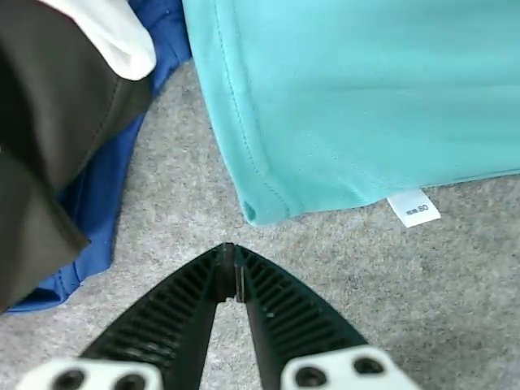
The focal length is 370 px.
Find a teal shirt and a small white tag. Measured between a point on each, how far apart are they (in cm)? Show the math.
Teal shirt: at (345, 103), depth ≈ 15.6 cm
Small white tag: at (412, 206), depth ≈ 17.2 cm
Offset across the image ≈ 5.6 cm
Depth offset = 17.2 - 15.6 = 1.6 cm
Total distance = √(offset across the image² + depth offset²) = √(5.6² + 1.6²) = 5.8 cm
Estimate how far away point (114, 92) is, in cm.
12.7
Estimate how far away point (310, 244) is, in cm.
17.9
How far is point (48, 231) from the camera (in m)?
0.128
